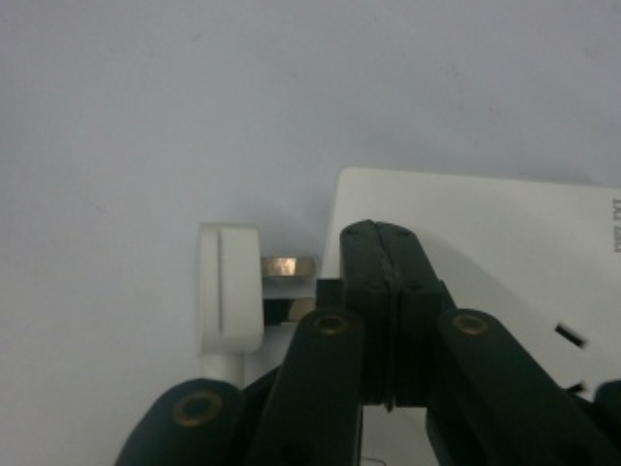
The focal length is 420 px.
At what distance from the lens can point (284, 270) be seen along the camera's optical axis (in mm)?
129

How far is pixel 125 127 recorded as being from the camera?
16.9cm

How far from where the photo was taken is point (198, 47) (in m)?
0.172

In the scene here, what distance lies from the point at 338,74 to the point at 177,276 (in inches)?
3.71

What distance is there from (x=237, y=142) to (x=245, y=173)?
0.013m

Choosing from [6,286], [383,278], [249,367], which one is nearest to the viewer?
[383,278]

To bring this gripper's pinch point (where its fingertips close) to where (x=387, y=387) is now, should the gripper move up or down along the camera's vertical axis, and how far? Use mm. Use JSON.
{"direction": "down", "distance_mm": 21}

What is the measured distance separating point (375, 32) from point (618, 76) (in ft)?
0.288

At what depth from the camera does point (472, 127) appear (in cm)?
14.4

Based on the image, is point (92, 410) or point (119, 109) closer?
point (92, 410)

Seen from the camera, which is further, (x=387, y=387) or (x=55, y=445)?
(x=55, y=445)

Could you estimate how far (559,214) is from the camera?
0.109m

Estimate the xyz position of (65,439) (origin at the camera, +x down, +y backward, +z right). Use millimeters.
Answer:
(67, -141, -80)

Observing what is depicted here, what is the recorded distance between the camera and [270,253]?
0.145m

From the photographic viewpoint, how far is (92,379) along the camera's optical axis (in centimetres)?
14.5

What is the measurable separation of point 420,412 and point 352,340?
4.3cm

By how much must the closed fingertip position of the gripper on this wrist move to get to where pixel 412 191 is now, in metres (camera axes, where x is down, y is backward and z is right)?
(-0.020, -0.006, 0.013)

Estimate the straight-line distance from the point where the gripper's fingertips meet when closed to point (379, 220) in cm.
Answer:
1.4

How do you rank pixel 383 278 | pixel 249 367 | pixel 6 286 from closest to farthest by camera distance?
1. pixel 383 278
2. pixel 249 367
3. pixel 6 286

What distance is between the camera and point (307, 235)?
14.5cm

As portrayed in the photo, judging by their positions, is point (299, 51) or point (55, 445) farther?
point (299, 51)

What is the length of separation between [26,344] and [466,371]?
154 mm

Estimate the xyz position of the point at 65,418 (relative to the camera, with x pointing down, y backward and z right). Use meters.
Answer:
(0.061, -0.143, -0.081)

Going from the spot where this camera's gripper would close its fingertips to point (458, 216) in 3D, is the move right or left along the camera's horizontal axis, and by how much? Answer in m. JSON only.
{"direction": "right", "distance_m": 0.025}

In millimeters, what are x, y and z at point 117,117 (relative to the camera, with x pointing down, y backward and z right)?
(-46, -170, -76)

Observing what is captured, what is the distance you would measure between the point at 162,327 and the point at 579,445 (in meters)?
0.128

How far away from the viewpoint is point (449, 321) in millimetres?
71
